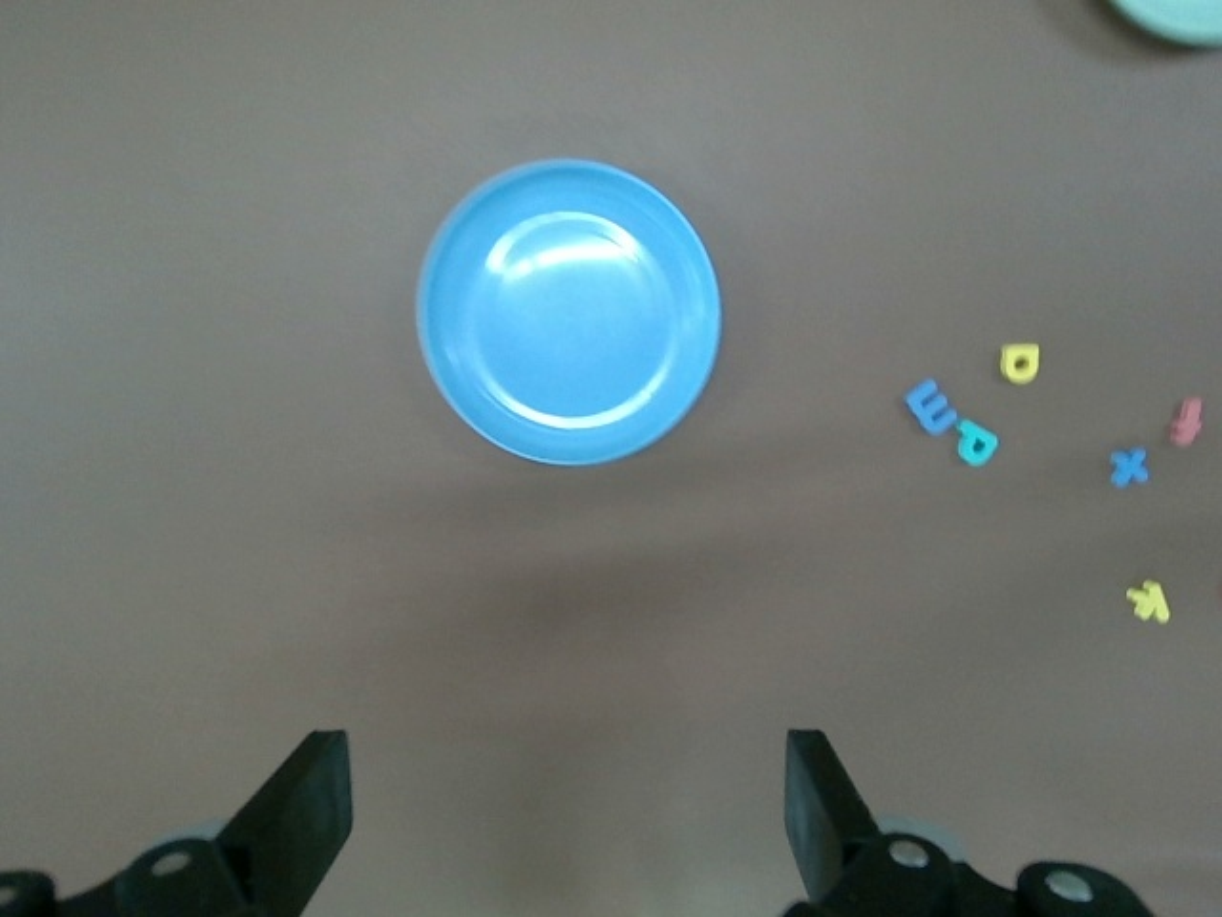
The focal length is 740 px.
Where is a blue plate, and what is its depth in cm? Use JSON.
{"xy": [569, 314], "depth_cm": 50.3}
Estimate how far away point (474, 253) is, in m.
0.487
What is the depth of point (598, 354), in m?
0.509
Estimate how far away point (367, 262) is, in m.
0.498
